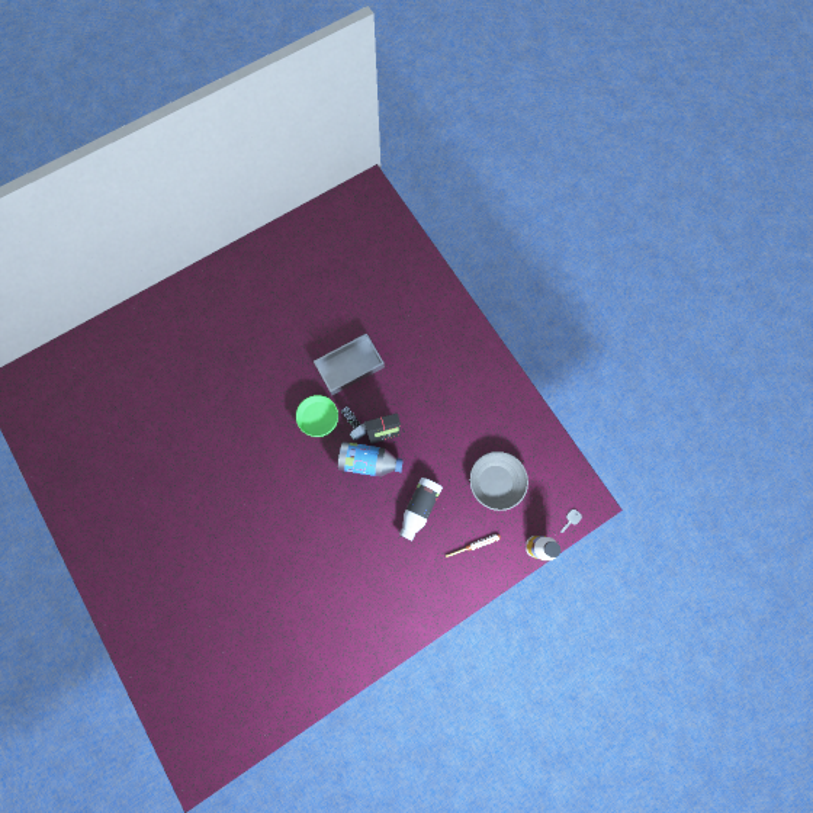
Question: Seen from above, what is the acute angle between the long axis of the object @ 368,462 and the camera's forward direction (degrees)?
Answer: about 85 degrees

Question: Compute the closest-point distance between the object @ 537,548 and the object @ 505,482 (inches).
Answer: about 3.0 inches

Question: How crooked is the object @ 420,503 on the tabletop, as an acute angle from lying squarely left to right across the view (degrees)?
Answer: about 64 degrees

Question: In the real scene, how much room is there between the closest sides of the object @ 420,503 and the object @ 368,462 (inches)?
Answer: about 1.7 inches

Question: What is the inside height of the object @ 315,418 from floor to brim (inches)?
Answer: about 1.2 inches

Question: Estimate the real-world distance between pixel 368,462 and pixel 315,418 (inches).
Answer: about 6.7 inches

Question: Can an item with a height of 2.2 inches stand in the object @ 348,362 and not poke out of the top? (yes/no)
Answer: no

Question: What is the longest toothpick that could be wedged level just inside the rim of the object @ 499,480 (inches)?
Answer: about 4.7 inches

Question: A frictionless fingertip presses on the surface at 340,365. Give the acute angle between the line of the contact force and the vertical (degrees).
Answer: about 1 degree

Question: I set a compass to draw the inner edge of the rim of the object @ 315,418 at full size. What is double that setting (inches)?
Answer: about 3.5 inches

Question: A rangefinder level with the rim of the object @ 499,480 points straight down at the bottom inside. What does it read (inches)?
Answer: about 1.4 inches

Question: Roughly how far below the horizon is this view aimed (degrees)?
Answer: about 77 degrees

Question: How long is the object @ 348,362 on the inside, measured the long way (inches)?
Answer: about 5.1 inches

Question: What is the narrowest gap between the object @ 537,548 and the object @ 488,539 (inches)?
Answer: about 2.2 inches

